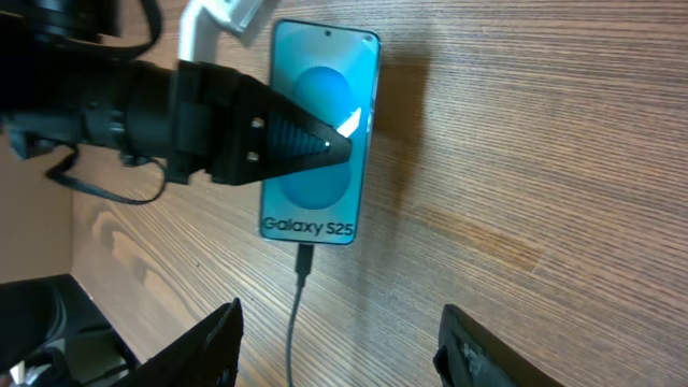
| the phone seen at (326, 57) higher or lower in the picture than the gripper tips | higher |
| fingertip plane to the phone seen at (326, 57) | 6.0 in |
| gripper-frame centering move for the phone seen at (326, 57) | 0.4 in left; 2.3 in up |
